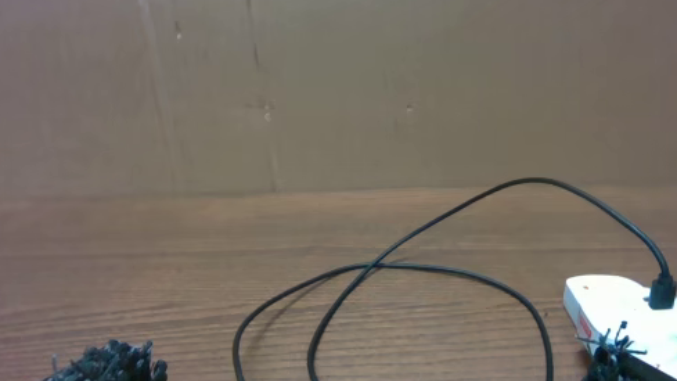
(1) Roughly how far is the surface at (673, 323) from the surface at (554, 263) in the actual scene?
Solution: Around 6.6 in
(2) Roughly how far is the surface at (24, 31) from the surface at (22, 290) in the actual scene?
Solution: Around 13.8 in
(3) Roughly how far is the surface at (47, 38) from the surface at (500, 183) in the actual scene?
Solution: Around 25.1 in
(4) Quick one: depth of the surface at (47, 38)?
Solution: Around 24.4 in
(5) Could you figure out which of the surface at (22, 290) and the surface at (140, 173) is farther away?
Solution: The surface at (140, 173)
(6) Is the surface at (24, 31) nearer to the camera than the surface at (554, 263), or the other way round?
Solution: The surface at (554, 263)
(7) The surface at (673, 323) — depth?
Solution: Around 10.5 in
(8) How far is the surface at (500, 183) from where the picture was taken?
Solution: Around 24.1 in
